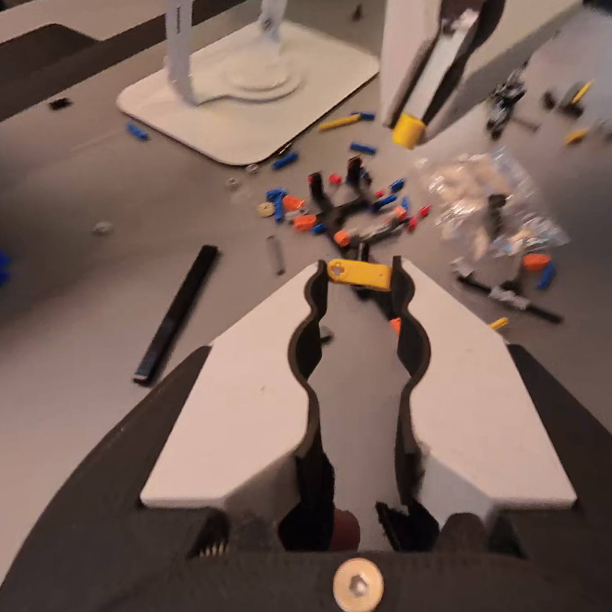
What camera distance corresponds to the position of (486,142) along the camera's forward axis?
34.8cm

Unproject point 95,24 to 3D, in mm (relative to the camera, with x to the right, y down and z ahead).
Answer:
(-224, -312, 488)

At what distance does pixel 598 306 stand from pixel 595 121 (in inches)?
8.98

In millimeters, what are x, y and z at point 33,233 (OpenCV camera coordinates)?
(-184, -50, 313)

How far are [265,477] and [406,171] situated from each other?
1.029 feet

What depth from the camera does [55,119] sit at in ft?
1.27

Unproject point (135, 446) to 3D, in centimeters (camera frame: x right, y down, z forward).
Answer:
(-2.8, 2.5, 7.6)

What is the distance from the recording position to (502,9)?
0.11 metres

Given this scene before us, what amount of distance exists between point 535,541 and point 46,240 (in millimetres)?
338

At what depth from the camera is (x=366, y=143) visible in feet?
1.16

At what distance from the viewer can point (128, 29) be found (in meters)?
0.48

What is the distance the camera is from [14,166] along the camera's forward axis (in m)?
0.35

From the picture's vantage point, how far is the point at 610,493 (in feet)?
0.19

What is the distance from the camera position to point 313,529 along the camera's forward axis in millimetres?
192

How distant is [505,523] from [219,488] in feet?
0.14

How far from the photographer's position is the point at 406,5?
11.7 cm
